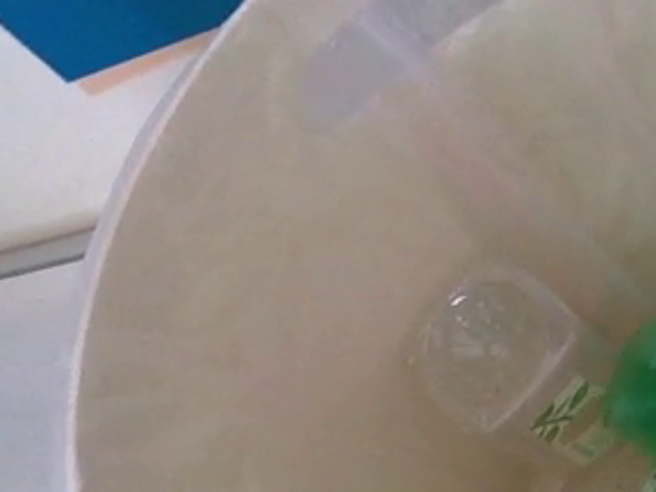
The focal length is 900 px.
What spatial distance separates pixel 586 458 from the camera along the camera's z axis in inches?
14.10

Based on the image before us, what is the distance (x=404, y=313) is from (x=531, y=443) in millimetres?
72

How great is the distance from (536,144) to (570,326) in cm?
6.5

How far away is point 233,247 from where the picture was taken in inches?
10.07

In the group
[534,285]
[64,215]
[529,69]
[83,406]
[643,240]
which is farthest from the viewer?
[64,215]

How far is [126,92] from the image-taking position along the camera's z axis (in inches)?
23.40

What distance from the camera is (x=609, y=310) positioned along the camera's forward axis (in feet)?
1.168

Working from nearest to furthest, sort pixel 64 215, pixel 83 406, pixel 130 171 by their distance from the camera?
pixel 83 406 < pixel 130 171 < pixel 64 215

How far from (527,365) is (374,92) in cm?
11.2

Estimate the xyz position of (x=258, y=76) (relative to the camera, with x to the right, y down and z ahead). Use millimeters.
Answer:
(-19, -45, 251)

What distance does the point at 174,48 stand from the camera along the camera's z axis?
1.820 feet

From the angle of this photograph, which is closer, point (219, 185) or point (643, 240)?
point (219, 185)

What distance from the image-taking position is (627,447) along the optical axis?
14.01 inches

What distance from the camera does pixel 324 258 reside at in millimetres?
281

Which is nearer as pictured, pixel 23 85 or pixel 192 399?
pixel 192 399

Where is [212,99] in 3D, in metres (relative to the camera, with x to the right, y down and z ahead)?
(-0.030, -0.038, 0.245)

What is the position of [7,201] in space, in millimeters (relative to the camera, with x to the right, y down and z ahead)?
(-252, -34, 719)

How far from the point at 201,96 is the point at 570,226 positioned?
16.3 cm

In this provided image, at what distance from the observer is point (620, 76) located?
30.0cm

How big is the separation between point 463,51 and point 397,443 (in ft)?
0.451

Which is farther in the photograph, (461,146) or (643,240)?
(643,240)

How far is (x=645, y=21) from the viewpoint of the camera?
28.2 centimetres
